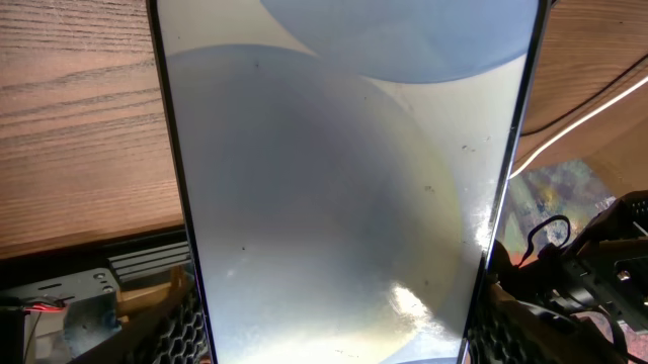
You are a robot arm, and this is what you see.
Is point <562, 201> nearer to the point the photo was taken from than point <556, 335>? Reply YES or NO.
NO
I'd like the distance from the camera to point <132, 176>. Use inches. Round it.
10
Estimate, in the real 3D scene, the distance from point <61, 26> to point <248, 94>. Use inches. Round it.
5
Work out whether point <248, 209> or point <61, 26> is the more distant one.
point <61, 26>
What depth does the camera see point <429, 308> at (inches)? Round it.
4
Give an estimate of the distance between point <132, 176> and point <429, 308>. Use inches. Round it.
9
